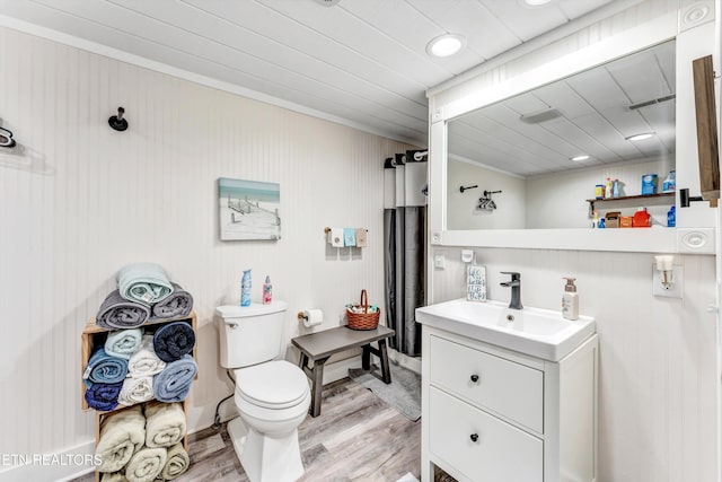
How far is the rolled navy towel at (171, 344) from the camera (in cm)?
150.6
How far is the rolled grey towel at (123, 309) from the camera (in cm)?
141.4
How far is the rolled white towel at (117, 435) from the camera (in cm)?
141.4
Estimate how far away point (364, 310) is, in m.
2.496
